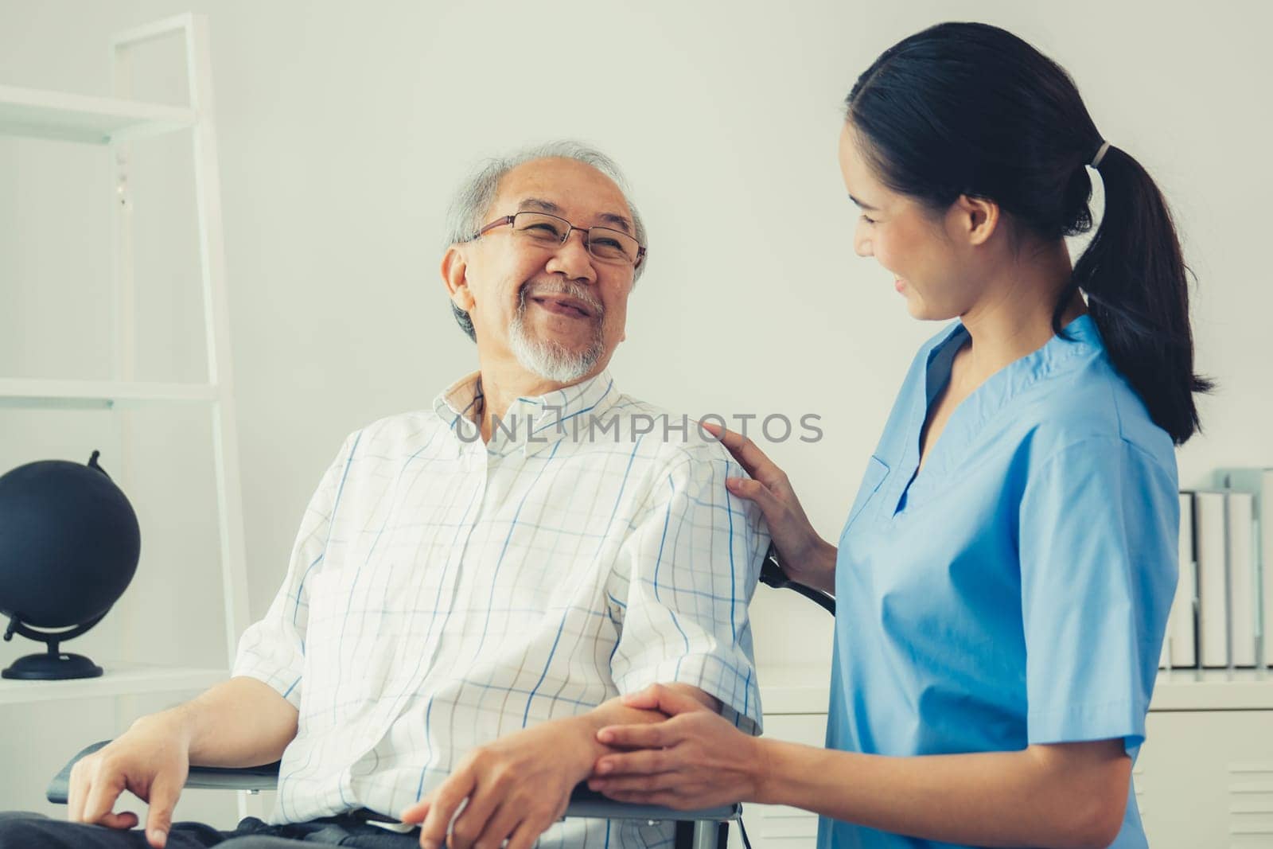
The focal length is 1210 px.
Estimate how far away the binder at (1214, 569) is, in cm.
227.7
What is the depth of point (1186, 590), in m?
2.291
